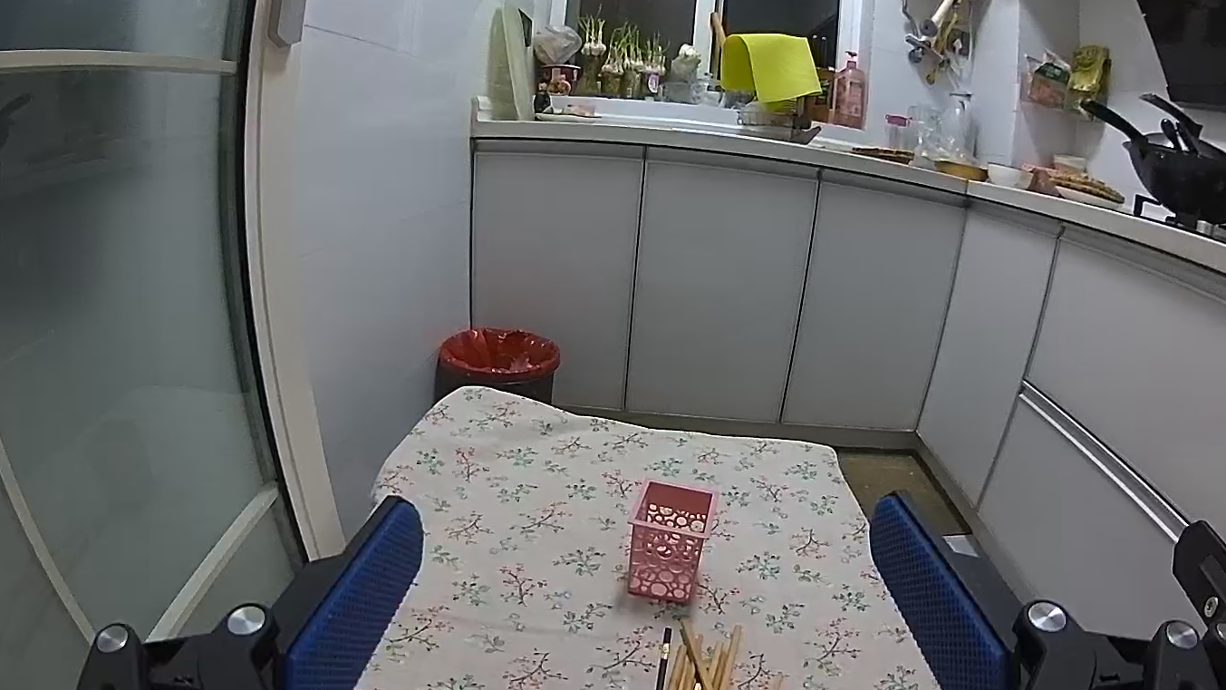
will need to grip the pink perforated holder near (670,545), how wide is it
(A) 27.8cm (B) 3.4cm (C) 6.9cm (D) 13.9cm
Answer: (C) 6.9cm
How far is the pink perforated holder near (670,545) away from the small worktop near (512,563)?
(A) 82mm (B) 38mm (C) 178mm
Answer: (C) 178mm
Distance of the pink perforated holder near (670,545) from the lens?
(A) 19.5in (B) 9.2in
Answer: (A) 19.5in
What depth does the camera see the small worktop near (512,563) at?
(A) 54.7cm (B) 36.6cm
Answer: (A) 54.7cm
